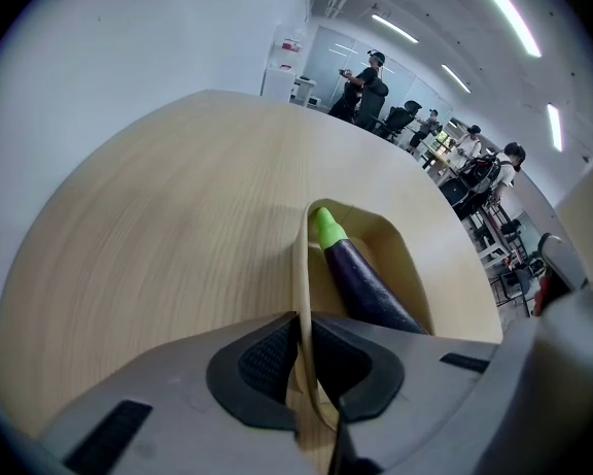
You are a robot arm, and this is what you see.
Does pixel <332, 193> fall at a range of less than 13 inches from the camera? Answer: Yes.
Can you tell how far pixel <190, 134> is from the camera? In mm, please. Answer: ~222 millimetres.
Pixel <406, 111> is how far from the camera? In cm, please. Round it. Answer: ~144 centimetres.
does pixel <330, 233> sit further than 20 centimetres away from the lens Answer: No.
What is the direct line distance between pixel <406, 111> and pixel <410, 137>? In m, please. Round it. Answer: ~2.56 metres.
